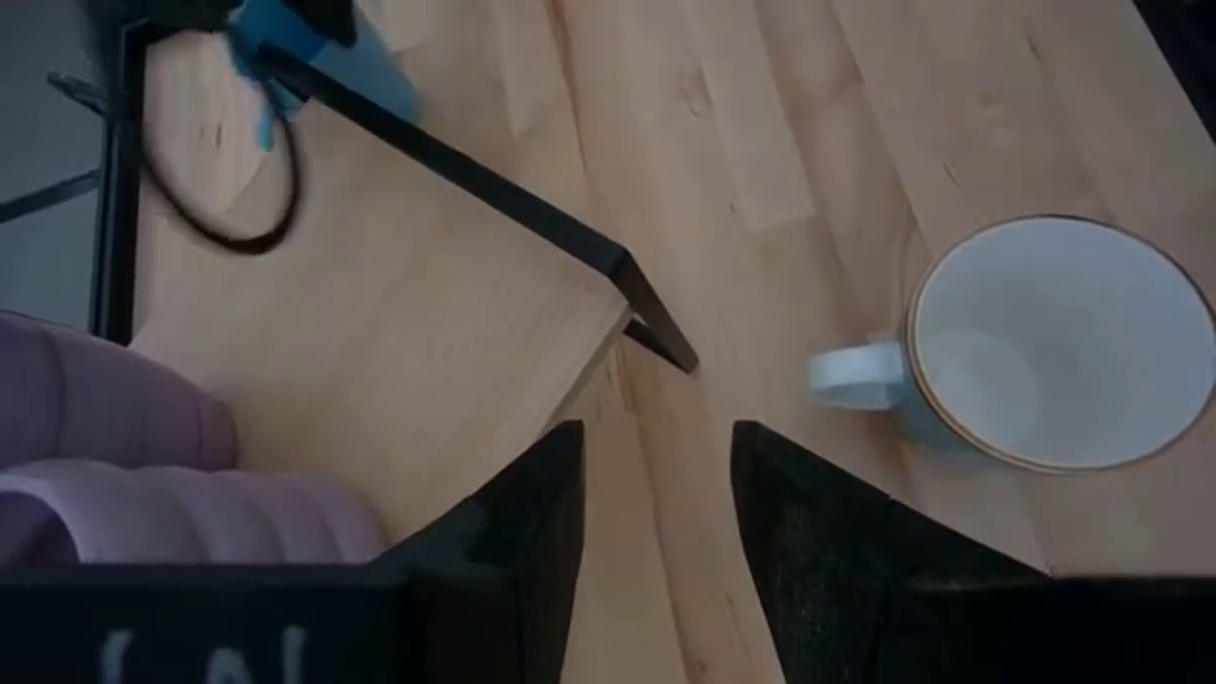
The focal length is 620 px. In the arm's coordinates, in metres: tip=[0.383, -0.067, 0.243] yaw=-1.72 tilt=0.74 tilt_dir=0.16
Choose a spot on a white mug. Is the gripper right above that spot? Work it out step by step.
White mug: pixel (1055, 342)
Going straight down, the gripper lands at: (756, 534)
Gap right in the picture ≈ 0.127 m
Gap up in the picture ≈ 0.064 m
Picture right, in the arm's axes = (cos(yaw), sin(yaw)) = (cos(-1.72), sin(-1.72)) = (-0.149, -0.989)
Picture up, in the arm's axes = (-sin(yaw), cos(yaw)) = (0.989, -0.149)
Move = gap right × picture right + gap up × picture up = 0.127 × (-0.149, -0.989) + 0.064 × (0.989, -0.149) = (0.044, -0.135) m
Goal = tip + move = (0.383, -0.067) + (0.044, -0.135) = (0.427, -0.202) m
Length of the move = √(0.044² + (-0.135)²) = 0.142 m
Lined up (within 0.02 m)? 0.142 ≥ 0.02, so no
